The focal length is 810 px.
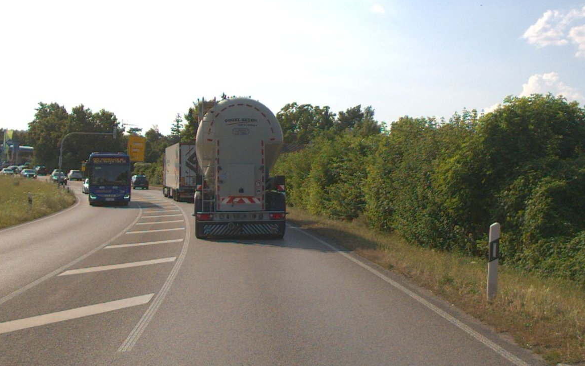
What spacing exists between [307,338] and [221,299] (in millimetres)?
2955

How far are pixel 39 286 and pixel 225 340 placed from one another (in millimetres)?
5067

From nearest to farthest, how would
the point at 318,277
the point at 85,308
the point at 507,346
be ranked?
the point at 507,346 → the point at 85,308 → the point at 318,277

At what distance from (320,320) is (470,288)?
2.99 meters

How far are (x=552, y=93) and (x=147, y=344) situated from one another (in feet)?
44.3

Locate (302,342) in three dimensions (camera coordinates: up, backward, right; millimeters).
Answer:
(-1485, -7945, 95)

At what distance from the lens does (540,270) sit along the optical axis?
14801mm

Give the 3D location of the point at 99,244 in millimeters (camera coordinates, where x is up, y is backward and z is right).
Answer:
(-1463, -20254, -4799)

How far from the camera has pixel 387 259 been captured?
52.6 feet

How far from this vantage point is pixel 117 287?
12.1 meters

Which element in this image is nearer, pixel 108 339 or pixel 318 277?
pixel 108 339

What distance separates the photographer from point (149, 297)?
430 inches

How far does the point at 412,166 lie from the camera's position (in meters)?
21.8

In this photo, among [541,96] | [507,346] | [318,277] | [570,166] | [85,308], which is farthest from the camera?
[541,96]

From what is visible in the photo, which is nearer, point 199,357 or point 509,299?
point 199,357

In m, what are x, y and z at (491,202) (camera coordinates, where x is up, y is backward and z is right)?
(-0.39, -17.30, 4.23)

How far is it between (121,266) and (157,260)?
1.07m

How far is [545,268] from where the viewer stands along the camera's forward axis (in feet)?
48.5

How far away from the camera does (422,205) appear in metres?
21.0

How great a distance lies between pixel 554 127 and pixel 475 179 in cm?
213

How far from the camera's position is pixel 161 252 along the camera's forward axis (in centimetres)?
1798

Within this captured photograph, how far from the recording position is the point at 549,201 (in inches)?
613
